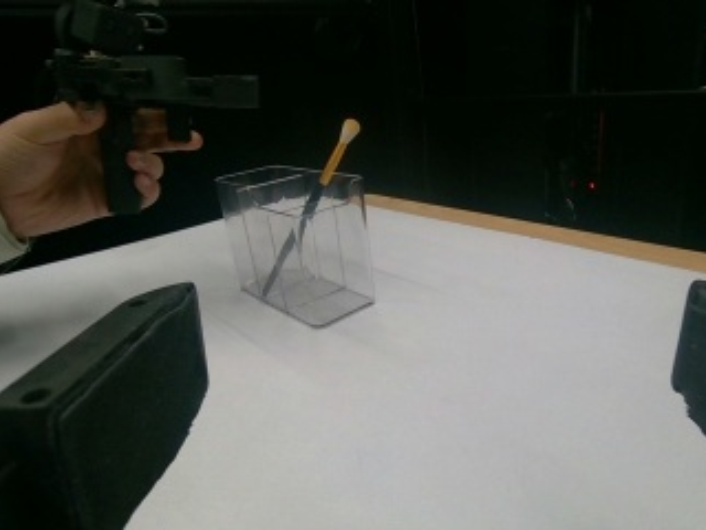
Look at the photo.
Say the depth of point column 614, row 376. [centimetres]
Answer: 26 centimetres
How distant is point column 693, row 191 from point column 131, row 398, in centimetres?
Answer: 186 centimetres
how far is point column 243, row 195 from point column 614, row 376 in real life
[centimetres]
Answer: 28 centimetres
Work out how far point column 120, row 235 is from the camera's viewpoint. [centimetres]
Answer: 122 centimetres
Give me the direct distance from point column 418, row 338 to point column 120, row 235. [centimetres]
Answer: 109 centimetres
Depth estimate for point column 667, row 336, please. [centimetres]
Answer: 29 centimetres
Where along the depth axis is point column 243, row 195, counting from the camera, in centimetres?
Answer: 38 centimetres
